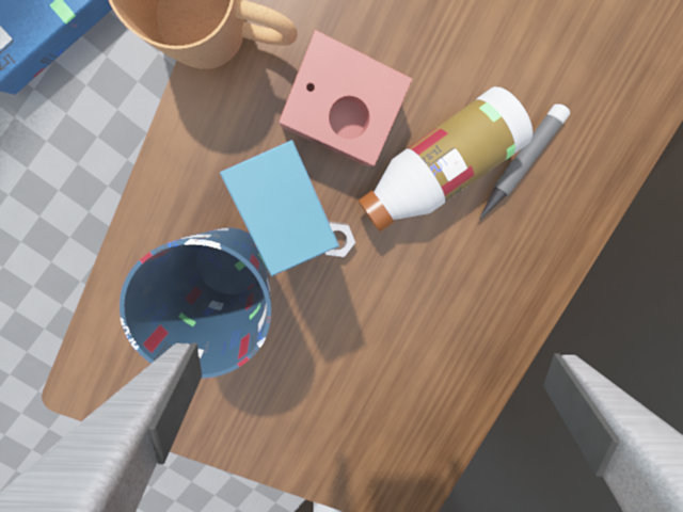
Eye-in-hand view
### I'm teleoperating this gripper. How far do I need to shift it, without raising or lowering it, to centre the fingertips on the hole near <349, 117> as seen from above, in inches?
3.2

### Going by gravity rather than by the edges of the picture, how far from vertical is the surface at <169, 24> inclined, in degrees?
90

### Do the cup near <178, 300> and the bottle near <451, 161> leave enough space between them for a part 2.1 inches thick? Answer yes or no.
yes

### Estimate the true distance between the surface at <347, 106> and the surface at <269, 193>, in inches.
5.5

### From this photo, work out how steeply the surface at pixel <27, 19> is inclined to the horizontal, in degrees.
0

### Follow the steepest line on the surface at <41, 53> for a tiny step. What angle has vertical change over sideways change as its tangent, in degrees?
89

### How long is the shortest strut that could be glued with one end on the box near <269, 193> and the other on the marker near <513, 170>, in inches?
5.1

